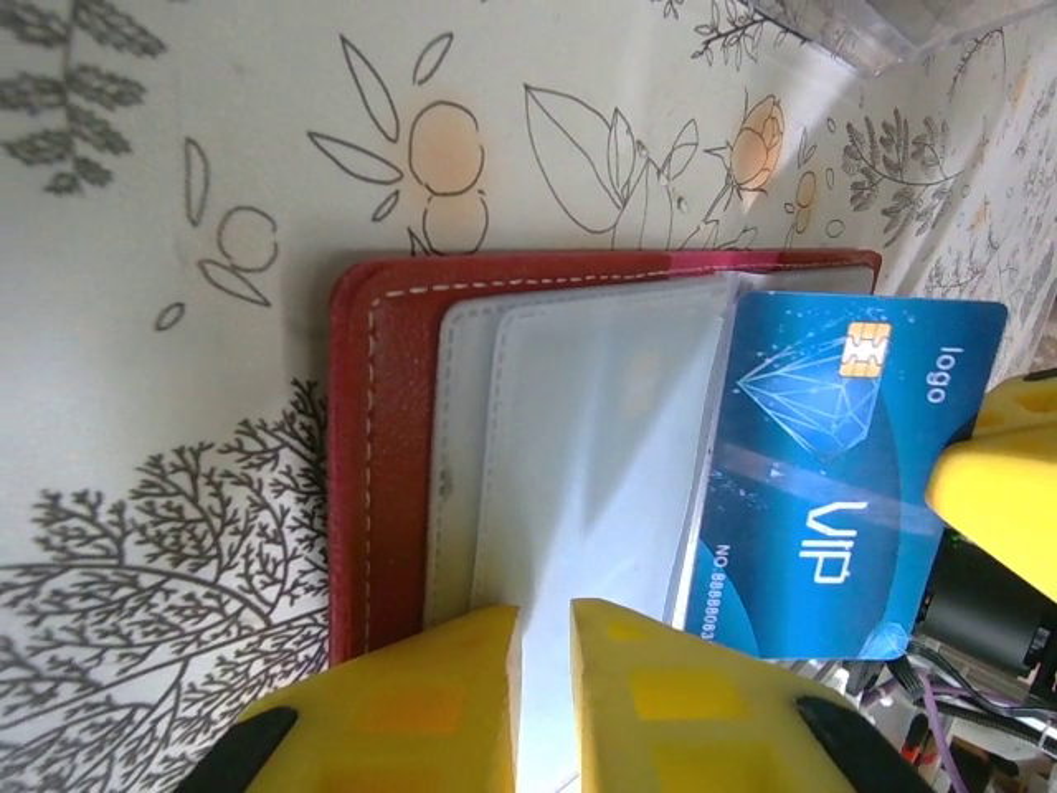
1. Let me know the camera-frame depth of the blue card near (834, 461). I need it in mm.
130
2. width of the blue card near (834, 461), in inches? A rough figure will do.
2
